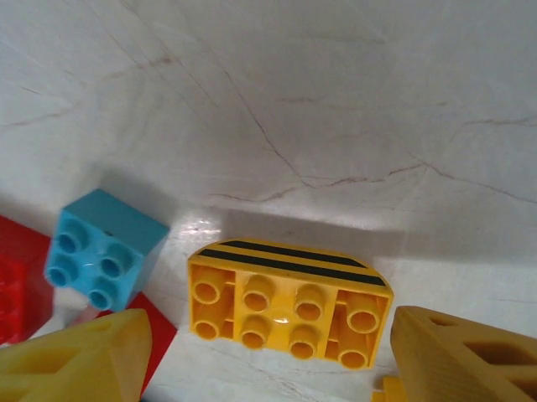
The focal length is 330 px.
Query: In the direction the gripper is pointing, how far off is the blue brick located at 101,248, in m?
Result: 0.023
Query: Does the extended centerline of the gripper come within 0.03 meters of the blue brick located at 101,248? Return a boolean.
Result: False
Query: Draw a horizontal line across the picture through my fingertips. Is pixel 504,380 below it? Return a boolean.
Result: True
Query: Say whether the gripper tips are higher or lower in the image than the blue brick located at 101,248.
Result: Lower
